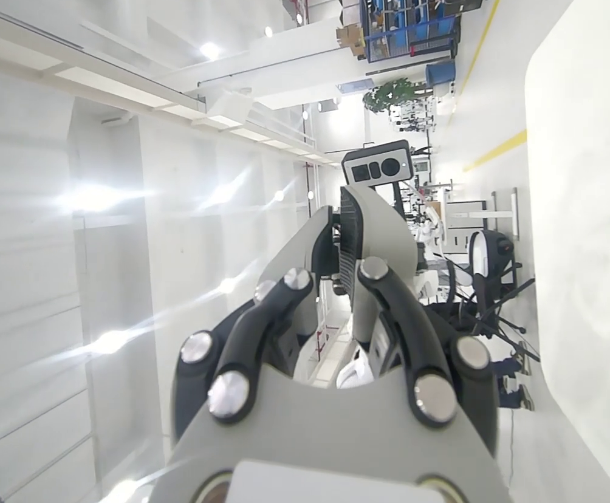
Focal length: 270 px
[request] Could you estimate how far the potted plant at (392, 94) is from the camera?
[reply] About 4.78 m.
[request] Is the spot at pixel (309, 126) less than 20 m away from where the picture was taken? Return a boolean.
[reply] True
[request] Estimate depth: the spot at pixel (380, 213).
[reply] About 0.11 m.
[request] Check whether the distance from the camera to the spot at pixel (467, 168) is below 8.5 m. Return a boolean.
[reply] True
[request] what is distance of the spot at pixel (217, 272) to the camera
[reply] About 5.26 m.
